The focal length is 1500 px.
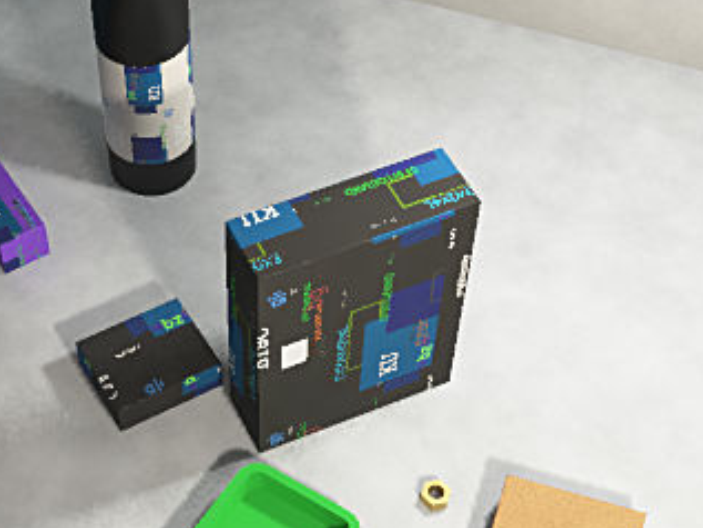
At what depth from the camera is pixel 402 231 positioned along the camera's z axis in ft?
3.267

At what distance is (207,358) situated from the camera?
3.745 feet

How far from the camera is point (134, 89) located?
46.64 inches

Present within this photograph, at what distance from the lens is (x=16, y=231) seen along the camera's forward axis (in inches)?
47.31

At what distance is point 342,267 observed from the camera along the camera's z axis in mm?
994

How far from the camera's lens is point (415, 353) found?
111.9 centimetres
